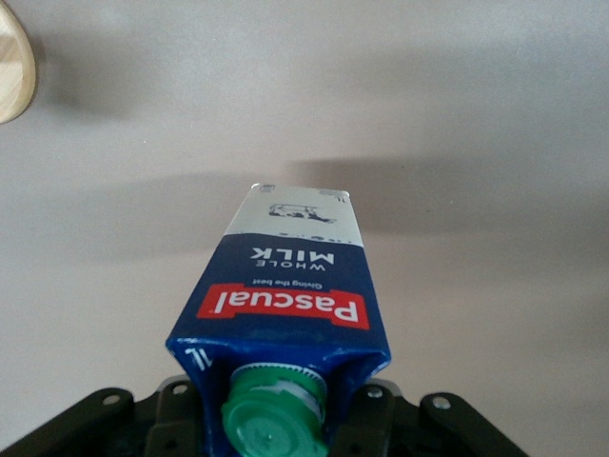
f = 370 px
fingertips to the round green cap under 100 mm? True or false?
True

